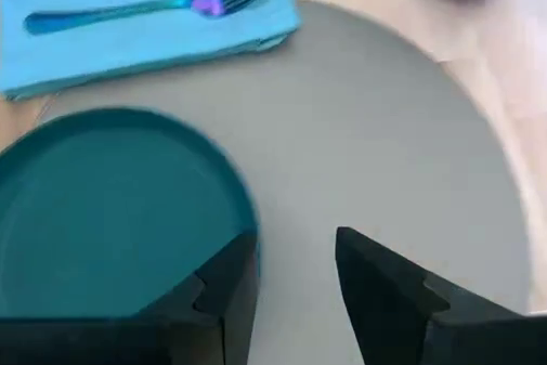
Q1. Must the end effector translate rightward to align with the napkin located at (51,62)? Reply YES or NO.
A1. NO

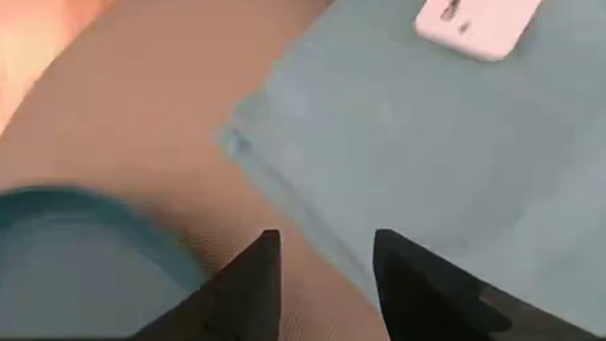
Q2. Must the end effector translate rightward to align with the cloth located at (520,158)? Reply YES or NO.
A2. YES

